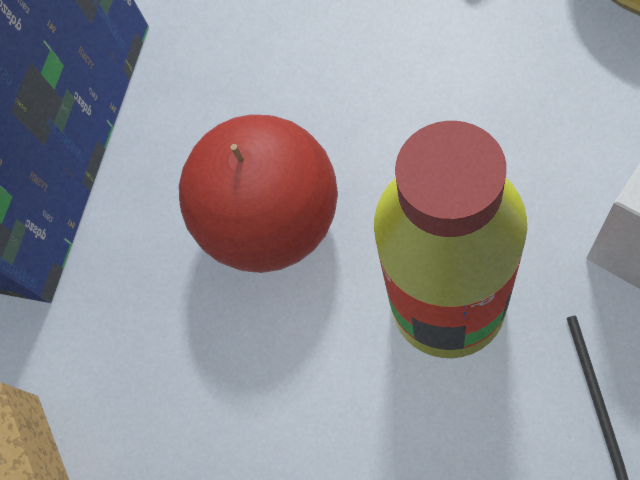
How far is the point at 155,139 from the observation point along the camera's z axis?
0.370 m

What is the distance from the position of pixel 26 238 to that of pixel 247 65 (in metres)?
0.138

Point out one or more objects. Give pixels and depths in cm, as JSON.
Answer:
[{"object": "bottle", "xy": [450, 239], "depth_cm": 21.3}]

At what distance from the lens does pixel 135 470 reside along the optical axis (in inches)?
12.22

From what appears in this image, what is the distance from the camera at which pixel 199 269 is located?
0.340 m

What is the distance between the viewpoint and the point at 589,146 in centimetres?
33.4

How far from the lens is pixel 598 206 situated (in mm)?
322

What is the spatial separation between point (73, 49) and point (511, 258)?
0.217 metres

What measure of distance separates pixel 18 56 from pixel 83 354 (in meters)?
0.130

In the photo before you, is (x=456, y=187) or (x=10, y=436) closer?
(x=456, y=187)

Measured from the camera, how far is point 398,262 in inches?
9.08

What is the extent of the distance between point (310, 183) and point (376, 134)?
7.4 centimetres

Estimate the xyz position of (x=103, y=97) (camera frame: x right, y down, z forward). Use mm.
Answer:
(-105, -69, 362)

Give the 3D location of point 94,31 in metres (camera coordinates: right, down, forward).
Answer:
(-0.104, -0.097, 0.346)

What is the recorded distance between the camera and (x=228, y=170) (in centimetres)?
28.7

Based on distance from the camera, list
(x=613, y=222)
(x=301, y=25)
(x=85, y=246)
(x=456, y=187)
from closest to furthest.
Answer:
(x=456, y=187) < (x=613, y=222) < (x=85, y=246) < (x=301, y=25)

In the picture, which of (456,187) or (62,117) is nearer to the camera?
(456,187)

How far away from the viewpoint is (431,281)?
0.227 m
